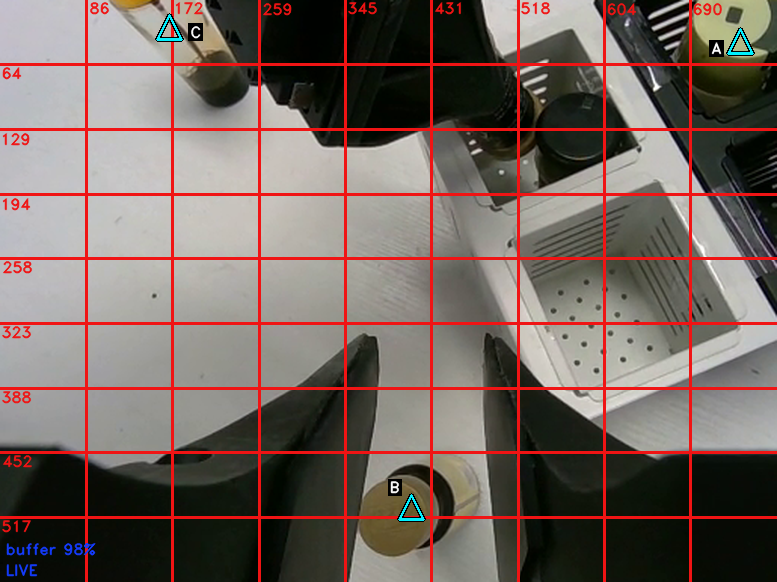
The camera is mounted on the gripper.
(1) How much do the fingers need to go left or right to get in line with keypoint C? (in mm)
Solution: Compared with the fingertips, keypoint C sits off to the side by 182 millimetres left.
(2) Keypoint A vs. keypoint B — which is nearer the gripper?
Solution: Comparing distances from the fingertips to keypoint A and to keypoint B, the shorter one belongs to keypoint B.
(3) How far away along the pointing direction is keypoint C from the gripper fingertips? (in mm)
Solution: The axial distance from the jaws to keypoint C is 289 millimetres.
